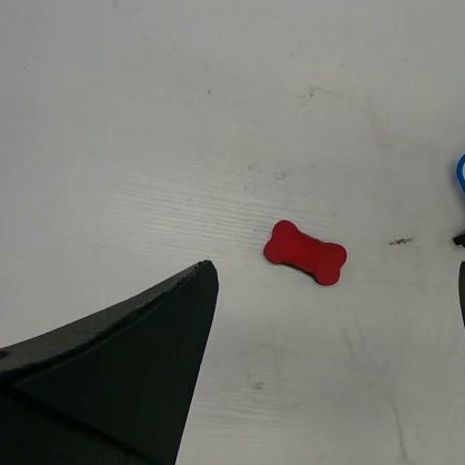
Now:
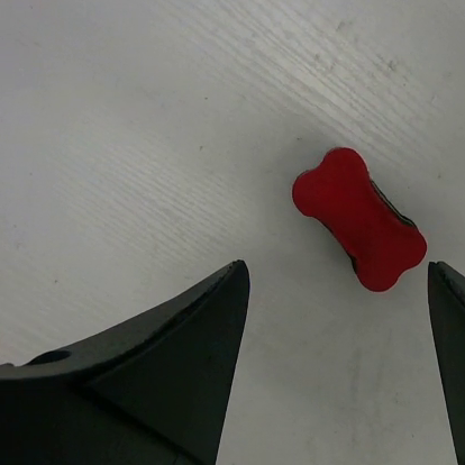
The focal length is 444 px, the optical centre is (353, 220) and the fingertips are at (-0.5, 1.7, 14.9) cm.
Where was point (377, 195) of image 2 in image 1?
[308, 237]
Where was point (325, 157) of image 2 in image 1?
[273, 230]
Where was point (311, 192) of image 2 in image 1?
[274, 251]
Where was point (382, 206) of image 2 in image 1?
[313, 240]
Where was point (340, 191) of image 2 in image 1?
[289, 242]
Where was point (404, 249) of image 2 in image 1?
[335, 256]
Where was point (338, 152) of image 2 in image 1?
[278, 224]
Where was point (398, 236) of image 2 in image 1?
[328, 251]
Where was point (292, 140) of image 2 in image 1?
[252, 232]
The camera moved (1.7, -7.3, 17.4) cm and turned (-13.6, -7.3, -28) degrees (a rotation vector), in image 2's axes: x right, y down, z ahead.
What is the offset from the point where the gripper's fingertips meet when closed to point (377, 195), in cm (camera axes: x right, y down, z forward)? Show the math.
Same point in image 1: (308, 237)
Lens distortion: small
Corrected for the turn = (308, 237) rotated by (13.6, 7.3, 28) degrees = (385, 125)
Parallax in y = 125 − 195 = -70 px
Pixels from centre = 125 − 220 = -95 px
Depth = (focal length × move down − pixels from centre × move ahead) / parallax = (444 × (-7.3) − (-95) × 17.4) / (-70) = (-3241.2 − (-1653)) / (-70) = -1588.2 / (-70) = 22.7 cm
Right of the camera = (x − centre x) × depth / focal length = (377 − 353) × 22.7 / 444 = 1.2 cm
Down from the camera = (y − centre y) × depth / focal length = (195 − 220) × 22.7 / 444 = -1.3 cm
Offset = (right, down, depth) − fingertips = (1.2, -1.3, 22.7) − (-0.5, 1.7, 14.9) = (1.7, -3.0, 7.8) cm
If I closed now, would that point be between the fingertips? no
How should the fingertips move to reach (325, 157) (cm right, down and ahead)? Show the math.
Same point in image 1: (273, 230)
Lens distortion: small
Corrected for the turn = (273, 230) rotated by (13.6, 7.3, 28) degrees = (357, 102)
Parallax in y = 102 − 157 = -55 px
Pixels from centre = 102 − 220 = -118 px
Depth = (focal length × move down − pixels from centre × move ahead) / parallax = (444 × (-7.3) − (-118) × 17.4) / (-55) = (-3241.2 − (-2053.2)) / (-55) = -1188 / (-55) = 21.6 cm
Right of the camera = (x − centre x) × depth / focal length = (325 − 353) × 21.6 / 444 = -1.4 cm
Down from the camera = (y − centre y) × depth / focal length = (157 − 220) × 21.6 / 444 = -3.1 cm
Offset = (right, down, depth) − fingertips = (-1.4, -3.1, 21.6) − (-0.5, 1.7, 14.9) = (-0.9, -4.8, 6.7) cm
If I closed now, would that point be between the fingertips? no
